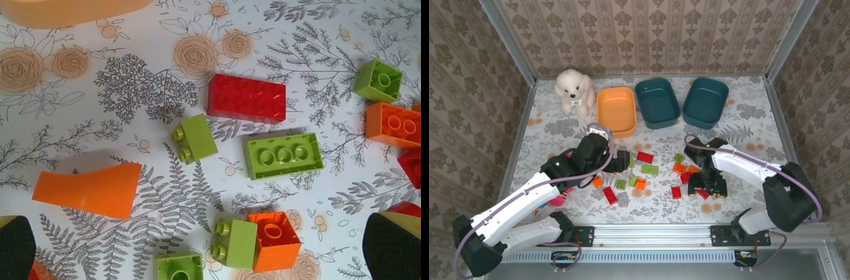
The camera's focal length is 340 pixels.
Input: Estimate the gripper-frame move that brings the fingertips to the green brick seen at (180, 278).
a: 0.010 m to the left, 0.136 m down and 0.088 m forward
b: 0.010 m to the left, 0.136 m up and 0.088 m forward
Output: a
